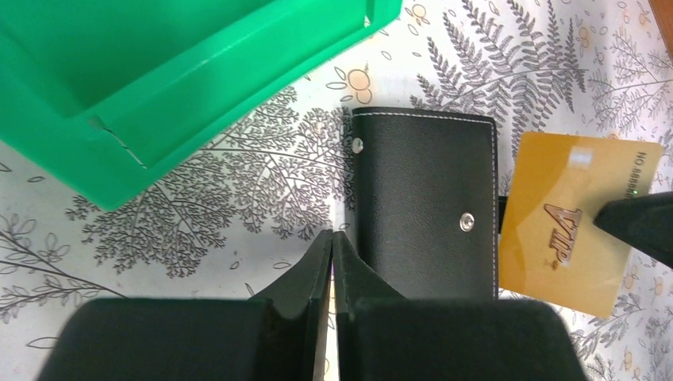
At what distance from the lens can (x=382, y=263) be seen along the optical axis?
14.5 centimetres

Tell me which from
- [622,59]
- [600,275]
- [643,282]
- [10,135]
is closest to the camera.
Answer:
[10,135]

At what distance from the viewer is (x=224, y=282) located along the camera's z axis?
0.441 ft

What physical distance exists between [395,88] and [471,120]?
0.128 ft

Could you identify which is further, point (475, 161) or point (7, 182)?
point (475, 161)

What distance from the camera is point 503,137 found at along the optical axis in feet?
0.654

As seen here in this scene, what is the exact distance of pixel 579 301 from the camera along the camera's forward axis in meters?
0.165

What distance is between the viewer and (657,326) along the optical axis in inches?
11.14

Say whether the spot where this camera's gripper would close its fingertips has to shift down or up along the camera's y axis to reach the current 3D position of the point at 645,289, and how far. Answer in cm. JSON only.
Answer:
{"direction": "down", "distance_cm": 5.9}

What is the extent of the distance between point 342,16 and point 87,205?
0.107m

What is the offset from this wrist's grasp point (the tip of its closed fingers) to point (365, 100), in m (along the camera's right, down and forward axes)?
(0.015, -0.062, 0.010)

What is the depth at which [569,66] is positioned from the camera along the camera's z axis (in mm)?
224

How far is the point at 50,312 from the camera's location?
0.365 ft

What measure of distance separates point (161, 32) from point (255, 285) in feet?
0.334

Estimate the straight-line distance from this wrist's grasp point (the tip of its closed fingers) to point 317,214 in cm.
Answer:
1.2

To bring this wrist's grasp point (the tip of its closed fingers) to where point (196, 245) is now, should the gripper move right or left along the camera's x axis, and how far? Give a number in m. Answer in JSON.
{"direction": "left", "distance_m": 0.052}

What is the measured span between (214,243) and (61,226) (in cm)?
4.9

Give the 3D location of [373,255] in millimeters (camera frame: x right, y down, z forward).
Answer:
(15, 26, 145)

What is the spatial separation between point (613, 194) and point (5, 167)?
234 millimetres

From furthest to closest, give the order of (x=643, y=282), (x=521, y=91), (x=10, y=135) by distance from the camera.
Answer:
(x=643, y=282), (x=521, y=91), (x=10, y=135)

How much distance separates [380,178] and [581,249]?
0.107m

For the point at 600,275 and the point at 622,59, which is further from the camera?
the point at 622,59

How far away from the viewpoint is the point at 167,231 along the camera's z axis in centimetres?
12.5

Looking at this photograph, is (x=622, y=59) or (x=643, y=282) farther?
(x=643, y=282)

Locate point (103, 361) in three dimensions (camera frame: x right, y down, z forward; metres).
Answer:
(-0.021, 0.015, 0.030)

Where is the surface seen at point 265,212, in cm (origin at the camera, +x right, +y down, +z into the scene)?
(-3.0, 0.8, 14.1)

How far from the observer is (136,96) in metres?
0.082
